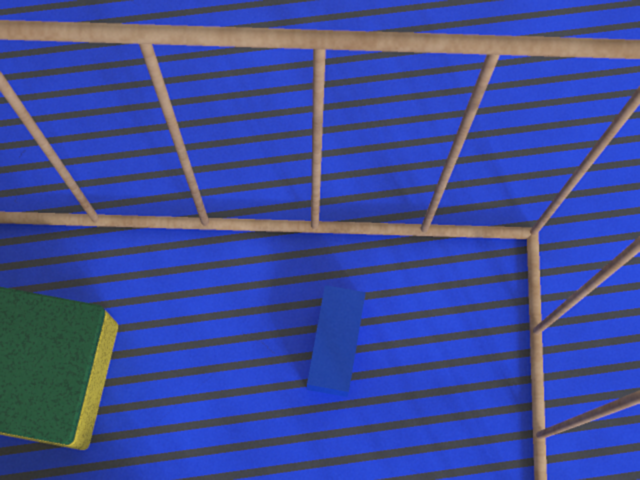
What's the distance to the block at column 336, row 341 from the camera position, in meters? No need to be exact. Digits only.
0.43
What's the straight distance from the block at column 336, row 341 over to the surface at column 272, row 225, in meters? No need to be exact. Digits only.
0.06
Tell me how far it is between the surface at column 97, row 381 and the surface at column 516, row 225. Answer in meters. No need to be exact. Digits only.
0.20
